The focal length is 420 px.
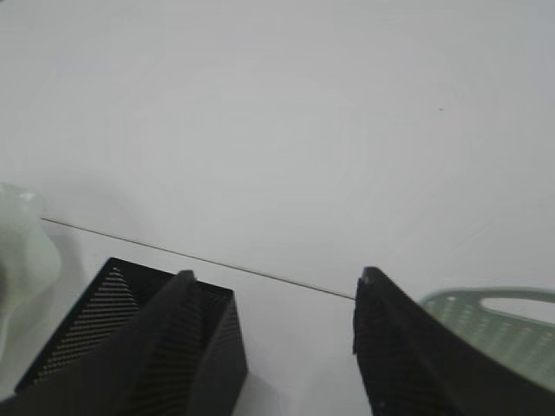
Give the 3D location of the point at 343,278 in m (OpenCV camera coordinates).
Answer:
(0.050, 0.068, 0.333)

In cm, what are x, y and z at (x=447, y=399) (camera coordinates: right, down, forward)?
(2.4, 3.0, 6.2)

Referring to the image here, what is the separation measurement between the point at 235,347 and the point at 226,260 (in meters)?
0.118

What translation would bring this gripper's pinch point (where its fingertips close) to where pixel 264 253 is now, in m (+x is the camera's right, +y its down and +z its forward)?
(-0.011, 0.025, 0.230)

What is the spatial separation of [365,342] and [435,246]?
26.5 cm

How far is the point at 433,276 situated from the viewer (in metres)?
0.331

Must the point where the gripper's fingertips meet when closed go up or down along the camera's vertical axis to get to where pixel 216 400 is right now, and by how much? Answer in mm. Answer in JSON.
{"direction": "down", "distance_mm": 83}

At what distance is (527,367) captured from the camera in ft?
0.842

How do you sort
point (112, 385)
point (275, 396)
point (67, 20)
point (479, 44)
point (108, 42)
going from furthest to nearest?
point (67, 20)
point (108, 42)
point (479, 44)
point (275, 396)
point (112, 385)

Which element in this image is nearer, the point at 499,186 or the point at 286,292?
the point at 286,292

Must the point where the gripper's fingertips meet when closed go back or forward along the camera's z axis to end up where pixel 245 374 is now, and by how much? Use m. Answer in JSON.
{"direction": "forward", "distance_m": 0.157}

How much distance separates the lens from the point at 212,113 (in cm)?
48.6

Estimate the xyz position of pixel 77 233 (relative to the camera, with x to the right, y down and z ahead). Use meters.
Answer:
(-0.176, 0.036, 0.373)

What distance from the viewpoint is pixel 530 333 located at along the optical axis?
0.235 m

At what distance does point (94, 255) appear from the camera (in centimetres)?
35.7

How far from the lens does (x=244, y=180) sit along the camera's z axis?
41.0 centimetres

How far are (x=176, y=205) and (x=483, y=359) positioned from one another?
342 millimetres

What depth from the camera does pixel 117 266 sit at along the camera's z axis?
0.227 m

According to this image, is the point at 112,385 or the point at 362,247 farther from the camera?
the point at 362,247

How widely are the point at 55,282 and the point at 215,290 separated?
0.646 ft

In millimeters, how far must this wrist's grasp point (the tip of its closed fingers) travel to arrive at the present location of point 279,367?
192

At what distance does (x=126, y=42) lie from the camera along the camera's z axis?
608 millimetres

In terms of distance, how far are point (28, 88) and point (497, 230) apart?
55.0cm

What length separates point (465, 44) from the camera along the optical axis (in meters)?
0.565

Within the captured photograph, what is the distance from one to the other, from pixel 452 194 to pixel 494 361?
0.339 metres

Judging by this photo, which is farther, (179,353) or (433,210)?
(433,210)

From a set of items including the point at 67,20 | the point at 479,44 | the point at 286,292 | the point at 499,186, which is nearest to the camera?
the point at 286,292
